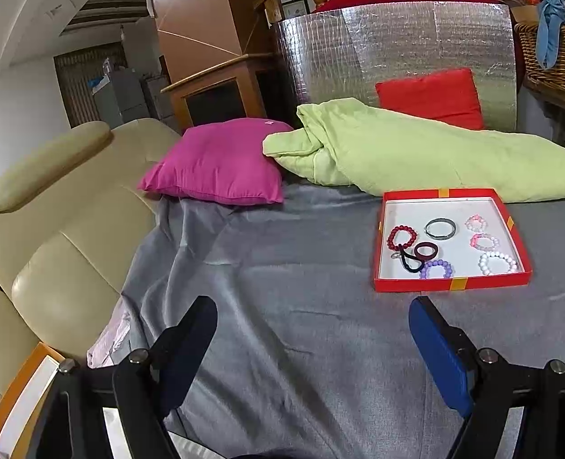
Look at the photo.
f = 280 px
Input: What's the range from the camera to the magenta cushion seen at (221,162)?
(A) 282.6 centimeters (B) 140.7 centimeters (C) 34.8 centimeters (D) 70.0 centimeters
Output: D
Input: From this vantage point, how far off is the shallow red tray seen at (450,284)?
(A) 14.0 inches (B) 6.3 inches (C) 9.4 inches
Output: A
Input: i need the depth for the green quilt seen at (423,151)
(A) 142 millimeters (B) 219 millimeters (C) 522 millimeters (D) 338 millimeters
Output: C
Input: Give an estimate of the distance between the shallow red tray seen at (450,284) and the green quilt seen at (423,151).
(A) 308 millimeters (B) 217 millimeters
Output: A
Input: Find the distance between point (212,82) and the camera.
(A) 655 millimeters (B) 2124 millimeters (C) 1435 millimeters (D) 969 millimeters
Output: D
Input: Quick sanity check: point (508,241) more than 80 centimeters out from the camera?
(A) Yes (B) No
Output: B
